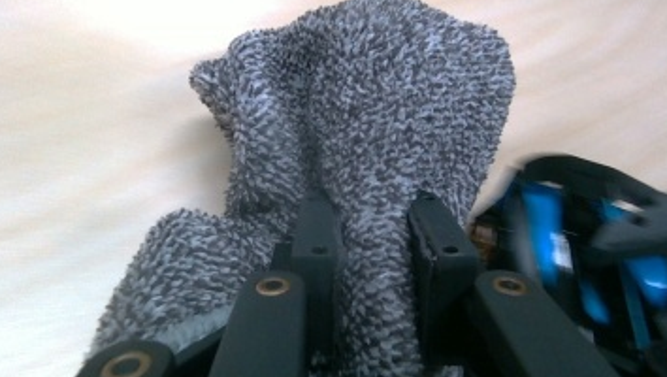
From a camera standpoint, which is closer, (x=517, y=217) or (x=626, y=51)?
(x=517, y=217)

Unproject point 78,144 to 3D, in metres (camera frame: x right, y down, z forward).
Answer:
(-0.076, -0.013, 0.120)

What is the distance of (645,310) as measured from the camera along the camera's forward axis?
115mm

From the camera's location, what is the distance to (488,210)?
140 millimetres

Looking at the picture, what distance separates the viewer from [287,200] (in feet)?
0.297

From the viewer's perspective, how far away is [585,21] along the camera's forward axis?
23.6 cm

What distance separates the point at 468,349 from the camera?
0.226 ft

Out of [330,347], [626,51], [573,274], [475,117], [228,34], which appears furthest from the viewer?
[626,51]

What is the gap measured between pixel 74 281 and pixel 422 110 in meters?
0.097

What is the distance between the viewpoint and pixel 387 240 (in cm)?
7.8

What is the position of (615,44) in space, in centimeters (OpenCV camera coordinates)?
(16.0, -8.2, 23.5)

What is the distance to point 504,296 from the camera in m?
0.062

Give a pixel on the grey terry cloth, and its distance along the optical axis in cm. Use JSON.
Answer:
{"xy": [372, 112], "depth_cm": 8.5}

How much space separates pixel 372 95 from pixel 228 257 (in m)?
0.046

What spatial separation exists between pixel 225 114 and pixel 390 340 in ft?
0.211

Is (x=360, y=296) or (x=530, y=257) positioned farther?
(x=530, y=257)

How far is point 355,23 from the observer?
8.9 centimetres

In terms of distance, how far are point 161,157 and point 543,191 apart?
0.397ft
